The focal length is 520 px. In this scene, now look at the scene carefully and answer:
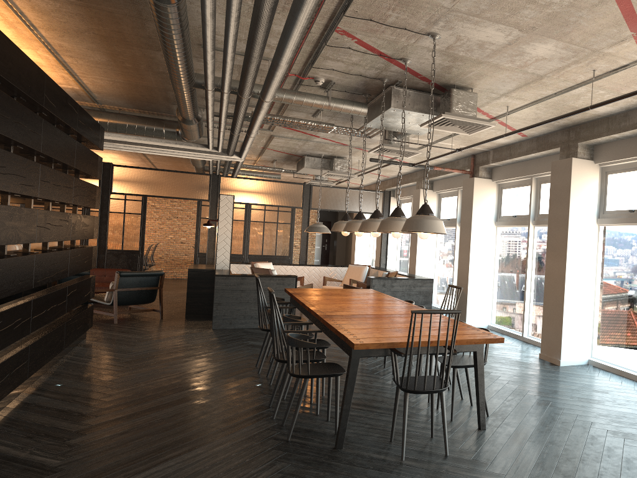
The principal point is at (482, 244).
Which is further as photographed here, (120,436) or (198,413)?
(198,413)

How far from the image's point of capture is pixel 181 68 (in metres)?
4.22

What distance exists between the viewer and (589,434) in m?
4.20

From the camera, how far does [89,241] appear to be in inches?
446

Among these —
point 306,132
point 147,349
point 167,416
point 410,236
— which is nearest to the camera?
point 167,416

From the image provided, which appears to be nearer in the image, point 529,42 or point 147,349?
point 529,42

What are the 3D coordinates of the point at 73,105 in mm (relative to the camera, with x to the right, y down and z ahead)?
(-4188, -1416, 5286)

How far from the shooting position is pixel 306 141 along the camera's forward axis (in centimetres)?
890

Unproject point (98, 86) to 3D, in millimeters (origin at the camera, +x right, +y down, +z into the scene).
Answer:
(-4508, -1851, 6066)

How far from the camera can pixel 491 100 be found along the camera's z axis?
576cm

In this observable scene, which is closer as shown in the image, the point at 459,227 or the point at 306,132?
the point at 306,132

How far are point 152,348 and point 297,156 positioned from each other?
529 cm

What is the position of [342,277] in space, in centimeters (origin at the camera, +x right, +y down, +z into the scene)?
(-327, 77, 1208)

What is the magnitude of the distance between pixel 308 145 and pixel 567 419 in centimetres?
701

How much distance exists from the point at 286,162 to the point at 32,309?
25.1ft

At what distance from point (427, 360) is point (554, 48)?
8.61ft

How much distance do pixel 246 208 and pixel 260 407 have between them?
9.48 metres

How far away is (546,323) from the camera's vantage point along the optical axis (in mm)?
6932

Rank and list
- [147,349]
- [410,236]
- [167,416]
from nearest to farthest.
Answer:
[167,416], [147,349], [410,236]

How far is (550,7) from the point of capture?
346 cm

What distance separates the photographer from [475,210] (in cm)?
912

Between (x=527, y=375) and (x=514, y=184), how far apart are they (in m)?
3.87

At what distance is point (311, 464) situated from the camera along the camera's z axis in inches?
133
